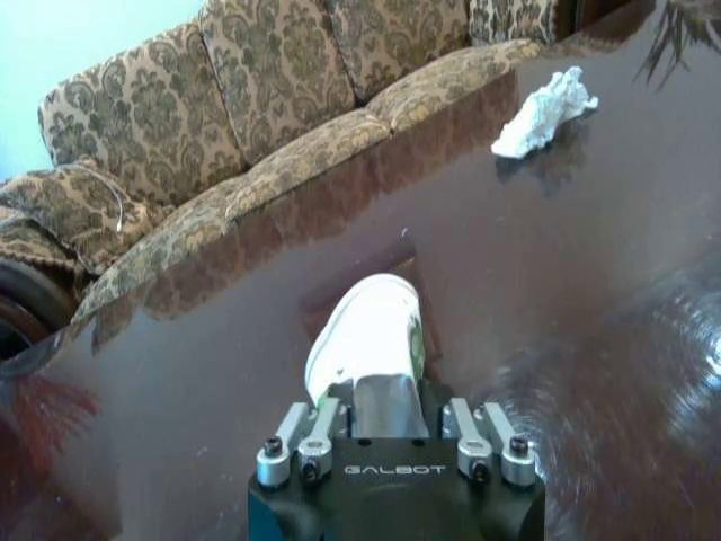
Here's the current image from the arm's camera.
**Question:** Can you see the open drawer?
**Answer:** no

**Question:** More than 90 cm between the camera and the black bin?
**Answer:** no black bin in view

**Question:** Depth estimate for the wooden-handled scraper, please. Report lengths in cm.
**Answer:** not found

